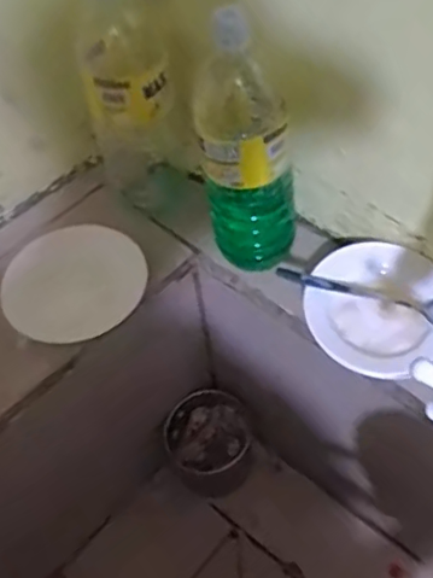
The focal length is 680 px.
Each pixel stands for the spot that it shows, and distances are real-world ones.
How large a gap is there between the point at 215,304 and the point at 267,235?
0.129 meters

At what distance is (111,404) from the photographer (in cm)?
83.2

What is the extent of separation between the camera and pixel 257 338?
0.807 m

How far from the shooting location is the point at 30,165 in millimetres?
816

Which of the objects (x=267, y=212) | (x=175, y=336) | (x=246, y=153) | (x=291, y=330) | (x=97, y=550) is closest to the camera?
(x=246, y=153)

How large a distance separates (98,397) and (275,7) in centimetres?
46.8

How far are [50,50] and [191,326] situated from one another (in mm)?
357

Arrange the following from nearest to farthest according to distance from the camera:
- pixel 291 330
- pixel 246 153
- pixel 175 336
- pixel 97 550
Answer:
pixel 246 153 → pixel 291 330 → pixel 175 336 → pixel 97 550

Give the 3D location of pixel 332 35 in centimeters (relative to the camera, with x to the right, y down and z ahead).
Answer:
(10.5, -23.0, 59.3)

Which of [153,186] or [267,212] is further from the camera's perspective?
[153,186]

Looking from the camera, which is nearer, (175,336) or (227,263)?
(227,263)

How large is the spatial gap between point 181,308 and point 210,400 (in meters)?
0.223

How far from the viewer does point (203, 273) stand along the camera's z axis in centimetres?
78.0

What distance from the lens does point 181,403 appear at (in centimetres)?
96.7

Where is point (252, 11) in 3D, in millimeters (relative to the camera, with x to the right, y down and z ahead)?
(34, -250, 596)

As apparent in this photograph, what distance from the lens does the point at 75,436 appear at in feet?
2.659

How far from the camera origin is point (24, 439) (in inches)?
28.80

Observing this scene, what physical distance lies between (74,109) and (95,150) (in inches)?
2.65

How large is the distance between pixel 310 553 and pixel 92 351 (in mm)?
473

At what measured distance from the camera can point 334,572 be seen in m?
0.962

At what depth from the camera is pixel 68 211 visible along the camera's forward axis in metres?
0.837

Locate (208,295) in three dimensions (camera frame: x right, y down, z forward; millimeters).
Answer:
(-7, 6, 793)

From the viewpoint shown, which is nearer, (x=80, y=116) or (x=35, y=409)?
(x=35, y=409)
